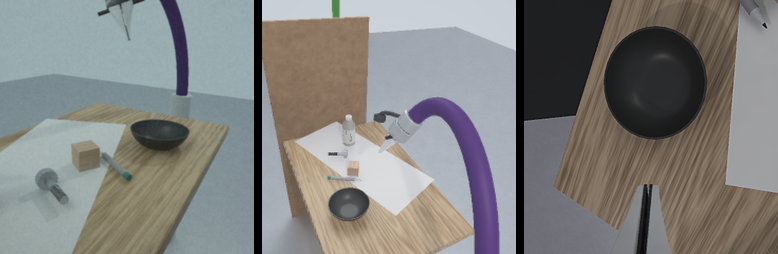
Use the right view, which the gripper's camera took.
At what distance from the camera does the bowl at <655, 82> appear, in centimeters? Its depth is about 35.8 centimeters.
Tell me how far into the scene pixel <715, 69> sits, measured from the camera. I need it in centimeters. Around 32.4 centimeters.
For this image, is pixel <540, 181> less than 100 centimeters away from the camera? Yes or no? no
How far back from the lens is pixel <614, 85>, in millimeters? 356 millimeters or so.
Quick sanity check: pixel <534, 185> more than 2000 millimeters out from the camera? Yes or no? no
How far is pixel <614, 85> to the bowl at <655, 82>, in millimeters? That's roughly 61 millimeters.
